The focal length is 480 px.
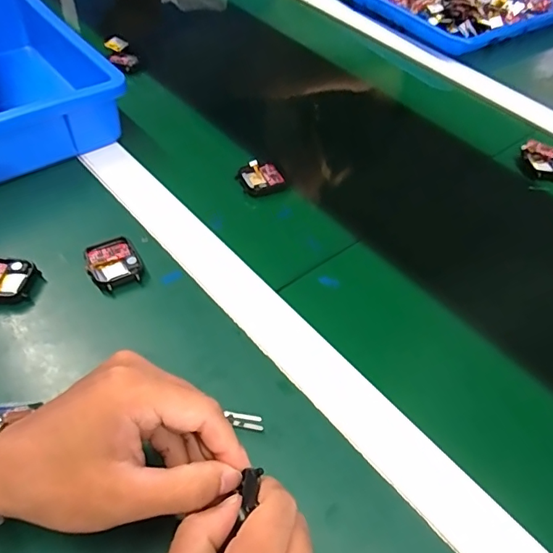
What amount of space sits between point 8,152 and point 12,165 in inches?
0.56

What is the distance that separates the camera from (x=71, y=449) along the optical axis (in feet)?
0.673

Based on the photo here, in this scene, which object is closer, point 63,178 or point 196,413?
point 196,413

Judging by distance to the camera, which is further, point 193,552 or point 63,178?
point 63,178

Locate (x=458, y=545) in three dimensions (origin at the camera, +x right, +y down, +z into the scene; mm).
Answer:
(103, 153, 260)

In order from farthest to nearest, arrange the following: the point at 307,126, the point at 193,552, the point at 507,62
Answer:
the point at 307,126, the point at 507,62, the point at 193,552

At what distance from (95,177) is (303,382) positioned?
27.7 centimetres

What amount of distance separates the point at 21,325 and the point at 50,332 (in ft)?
0.070

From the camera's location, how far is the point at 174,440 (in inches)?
10.26

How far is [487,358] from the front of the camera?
1.188 feet

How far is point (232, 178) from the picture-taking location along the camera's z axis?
0.461 m

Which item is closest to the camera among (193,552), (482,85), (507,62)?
(193,552)

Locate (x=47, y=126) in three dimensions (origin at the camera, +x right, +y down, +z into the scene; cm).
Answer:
(-19.3, -12.5, 42.4)

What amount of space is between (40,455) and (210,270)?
0.199 meters

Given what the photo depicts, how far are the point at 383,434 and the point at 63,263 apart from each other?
0.273 meters

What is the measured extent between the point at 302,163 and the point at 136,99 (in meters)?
0.854

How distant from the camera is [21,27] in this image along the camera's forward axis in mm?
554

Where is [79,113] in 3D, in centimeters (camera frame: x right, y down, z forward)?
(-16.8, -13.9, 43.1)

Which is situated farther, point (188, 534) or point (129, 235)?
point (129, 235)

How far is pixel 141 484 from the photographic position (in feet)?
0.686

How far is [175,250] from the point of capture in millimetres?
399

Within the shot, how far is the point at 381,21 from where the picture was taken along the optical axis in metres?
0.697

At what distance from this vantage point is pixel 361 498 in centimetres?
27.8
